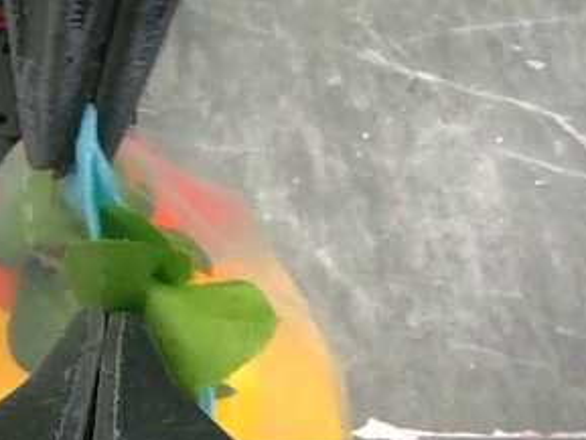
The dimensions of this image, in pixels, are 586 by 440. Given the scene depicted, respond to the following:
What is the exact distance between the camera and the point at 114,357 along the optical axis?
0.12m

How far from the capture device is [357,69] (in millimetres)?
476

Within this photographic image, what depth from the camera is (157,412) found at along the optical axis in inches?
3.77

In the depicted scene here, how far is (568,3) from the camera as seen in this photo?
509mm

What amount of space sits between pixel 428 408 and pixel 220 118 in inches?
6.88

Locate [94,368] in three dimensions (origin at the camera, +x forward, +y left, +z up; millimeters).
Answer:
(111, 26, -19)

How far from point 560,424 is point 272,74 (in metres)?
0.22

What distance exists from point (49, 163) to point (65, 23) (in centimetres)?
2.5

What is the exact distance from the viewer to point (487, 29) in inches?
19.52

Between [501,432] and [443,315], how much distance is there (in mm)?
59

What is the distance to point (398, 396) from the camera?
42.3cm

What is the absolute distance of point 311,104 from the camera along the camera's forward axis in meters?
0.47

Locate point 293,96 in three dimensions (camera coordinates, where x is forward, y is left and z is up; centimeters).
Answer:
(46.6, 0.2, 6.5)

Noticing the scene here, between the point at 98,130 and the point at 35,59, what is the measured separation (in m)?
0.01

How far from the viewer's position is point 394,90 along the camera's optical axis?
1.561 feet

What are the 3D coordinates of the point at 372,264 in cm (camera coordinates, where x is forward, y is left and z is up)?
(44.2, -3.6, -2.2)

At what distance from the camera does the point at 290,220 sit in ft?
1.45

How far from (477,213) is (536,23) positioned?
0.386 feet
